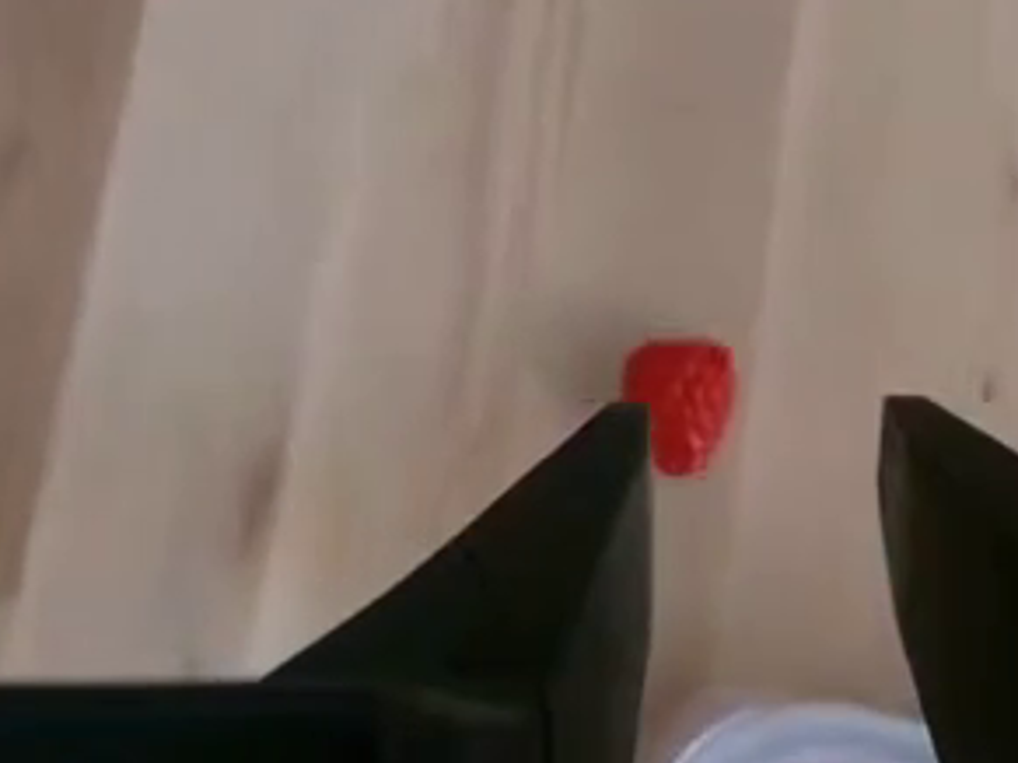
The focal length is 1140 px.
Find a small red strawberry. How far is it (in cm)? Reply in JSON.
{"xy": [680, 400], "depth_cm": 22.1}
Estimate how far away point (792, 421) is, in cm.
24.3
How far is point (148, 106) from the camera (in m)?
0.23
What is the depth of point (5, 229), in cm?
22.0
